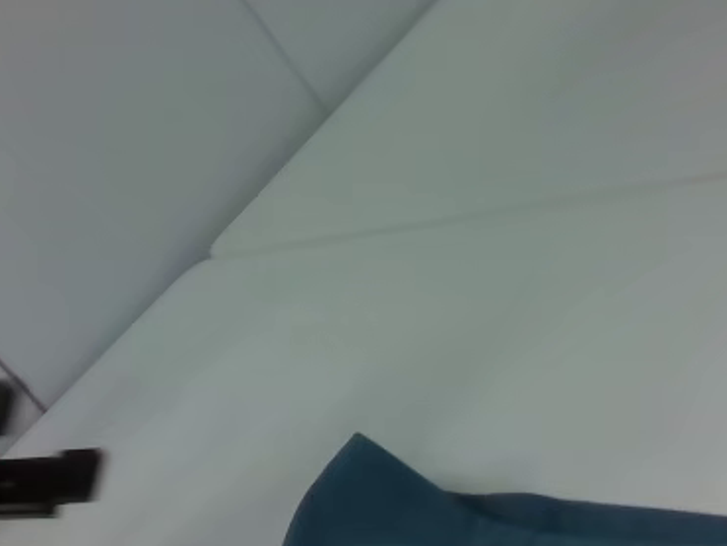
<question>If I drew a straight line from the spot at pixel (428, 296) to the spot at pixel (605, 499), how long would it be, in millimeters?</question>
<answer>247 millimeters</answer>
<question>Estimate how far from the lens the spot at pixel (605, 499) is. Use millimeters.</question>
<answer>446 millimeters</answer>
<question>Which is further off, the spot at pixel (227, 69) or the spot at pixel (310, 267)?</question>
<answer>The spot at pixel (227, 69)</answer>
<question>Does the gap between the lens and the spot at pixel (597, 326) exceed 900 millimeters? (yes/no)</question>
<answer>No</answer>
